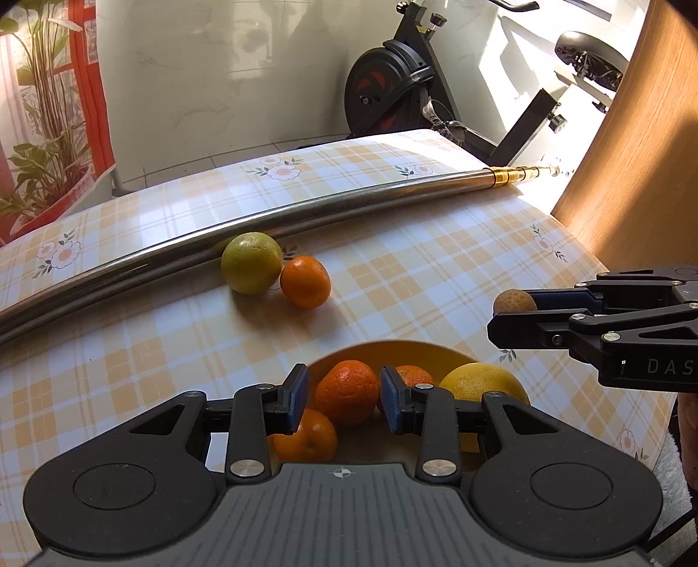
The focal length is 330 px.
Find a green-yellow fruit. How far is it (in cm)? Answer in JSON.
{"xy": [253, 258], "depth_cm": 22.1}
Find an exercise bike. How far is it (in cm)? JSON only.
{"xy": [396, 89], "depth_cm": 93.9}
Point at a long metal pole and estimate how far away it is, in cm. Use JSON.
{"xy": [153, 262], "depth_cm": 22.3}
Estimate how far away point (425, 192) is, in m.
0.339
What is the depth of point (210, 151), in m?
1.193
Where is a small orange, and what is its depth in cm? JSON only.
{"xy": [306, 286], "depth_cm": 22.4}
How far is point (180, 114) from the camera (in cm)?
99.5
